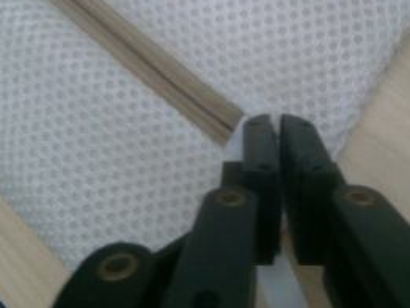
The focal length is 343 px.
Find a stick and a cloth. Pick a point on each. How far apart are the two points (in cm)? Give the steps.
Stick: at (116, 38), depth: about 10.3 cm
Cloth: at (266, 13), depth: about 9.8 cm
Difference in the image plane: about 4.5 cm
Depth difference = 10.3 - 9.8 = 0.5 cm
Total distance = sqrt(difference in the image plane^2 + depth difference^2) = sqrt(4.5^2 + 0.5^2) = 4.5 cm
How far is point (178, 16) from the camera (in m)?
0.10
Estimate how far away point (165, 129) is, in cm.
9.6
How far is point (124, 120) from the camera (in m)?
0.10
